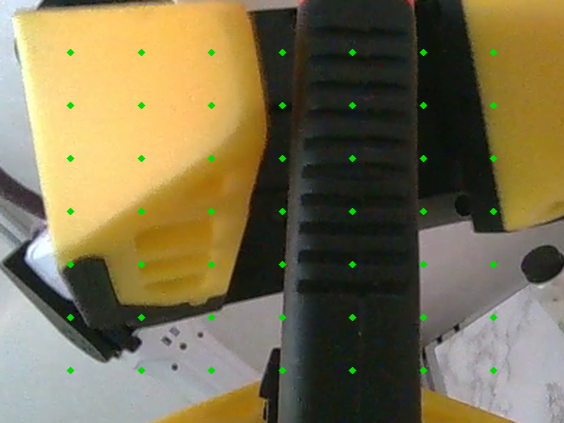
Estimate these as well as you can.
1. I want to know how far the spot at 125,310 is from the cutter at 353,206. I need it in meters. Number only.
0.050
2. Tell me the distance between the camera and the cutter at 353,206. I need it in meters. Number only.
0.062
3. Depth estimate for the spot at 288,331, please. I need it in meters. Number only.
0.061
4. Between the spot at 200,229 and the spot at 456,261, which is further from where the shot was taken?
spot at 456,261
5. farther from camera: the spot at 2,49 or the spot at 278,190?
spot at 2,49
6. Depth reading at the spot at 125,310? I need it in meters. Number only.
0.095
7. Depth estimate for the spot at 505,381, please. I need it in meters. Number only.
0.613
